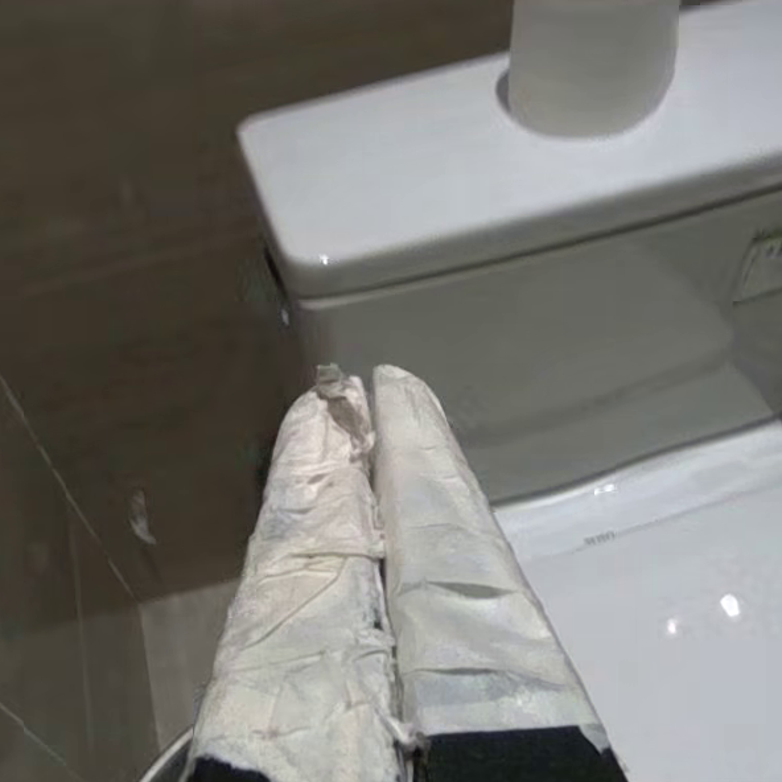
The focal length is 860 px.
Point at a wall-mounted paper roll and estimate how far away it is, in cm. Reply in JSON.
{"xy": [591, 7], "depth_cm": 46.3}
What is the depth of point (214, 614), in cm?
119.2
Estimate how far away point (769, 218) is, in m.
0.53
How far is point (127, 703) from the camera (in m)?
1.01
